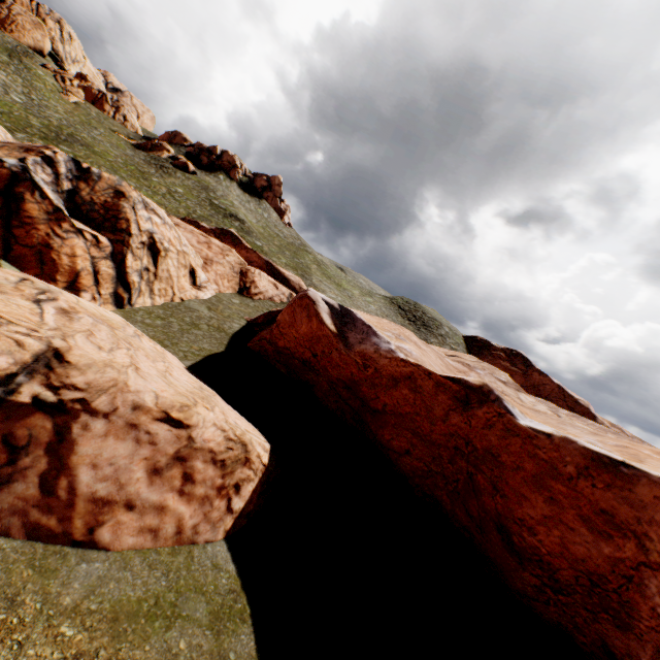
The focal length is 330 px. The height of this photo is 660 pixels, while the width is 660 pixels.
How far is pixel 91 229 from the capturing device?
17703mm

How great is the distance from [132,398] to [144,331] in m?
8.78

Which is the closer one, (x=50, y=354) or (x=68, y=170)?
(x=50, y=354)

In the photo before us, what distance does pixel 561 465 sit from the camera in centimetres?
1105

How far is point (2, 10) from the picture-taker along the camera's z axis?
55.3 metres

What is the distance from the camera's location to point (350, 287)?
192ft

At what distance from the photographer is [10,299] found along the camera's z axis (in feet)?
33.2

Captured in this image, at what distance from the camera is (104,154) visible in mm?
43531

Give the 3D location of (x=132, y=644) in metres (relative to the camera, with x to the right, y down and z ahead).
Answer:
(-4.25, 6.75, 7.10)

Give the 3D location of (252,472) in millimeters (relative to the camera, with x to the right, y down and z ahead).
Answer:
(-2652, 4866, 11242)

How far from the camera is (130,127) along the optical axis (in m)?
66.4

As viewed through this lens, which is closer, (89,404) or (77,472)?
(77,472)

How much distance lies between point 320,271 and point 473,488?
1763 inches

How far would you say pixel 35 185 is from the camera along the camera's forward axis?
15703mm

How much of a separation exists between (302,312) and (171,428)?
10041mm

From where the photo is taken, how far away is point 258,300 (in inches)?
1208

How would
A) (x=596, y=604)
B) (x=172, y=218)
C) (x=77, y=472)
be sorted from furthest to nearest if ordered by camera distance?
(x=172, y=218)
(x=596, y=604)
(x=77, y=472)

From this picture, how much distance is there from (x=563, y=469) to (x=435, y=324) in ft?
158

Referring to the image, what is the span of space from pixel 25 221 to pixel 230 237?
22.7m

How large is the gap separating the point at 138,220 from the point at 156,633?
19726mm

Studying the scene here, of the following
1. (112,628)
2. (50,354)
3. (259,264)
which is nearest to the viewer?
(112,628)

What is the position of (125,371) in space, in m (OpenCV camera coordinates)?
(-6.46, 1.32, 10.42)

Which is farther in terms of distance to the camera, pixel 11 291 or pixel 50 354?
pixel 11 291
